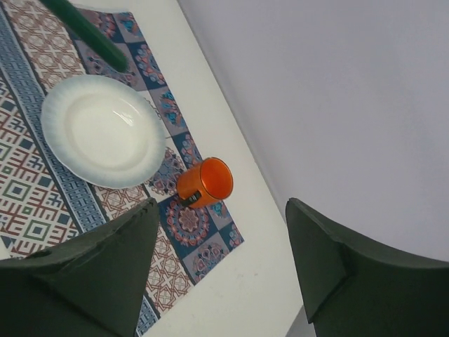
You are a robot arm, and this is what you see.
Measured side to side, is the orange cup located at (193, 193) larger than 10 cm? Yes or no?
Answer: No.
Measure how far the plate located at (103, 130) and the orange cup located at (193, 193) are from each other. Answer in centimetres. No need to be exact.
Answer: 20
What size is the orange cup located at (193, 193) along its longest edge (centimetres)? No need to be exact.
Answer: 11
